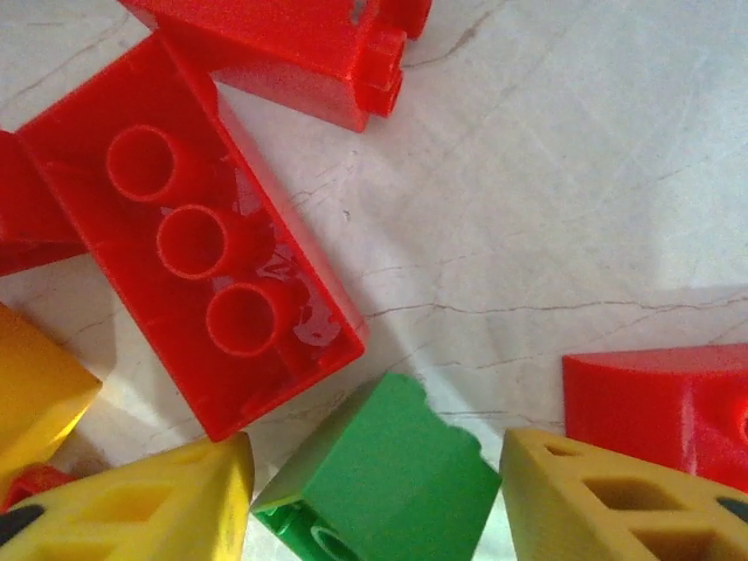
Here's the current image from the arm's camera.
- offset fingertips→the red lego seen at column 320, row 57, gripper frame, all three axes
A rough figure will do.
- Move the gripper 0 in to the left, 3 in up and 0 in forward.
